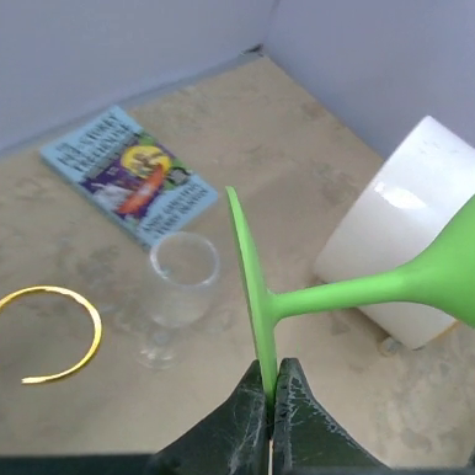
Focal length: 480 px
Input: How far off is the book @ [112, 160] from whoever took this picture?
A: 294 mm
B: 635 mm
Output: B
Input: Let me check the distance from the white cylinder @ [435, 170] to the book @ [112, 160].
A: 210 mm
B: 416 mm
Output: B
Input: how long is the book @ [112, 160]
A: 197 mm
B: 117 mm
C: 331 mm
Output: A
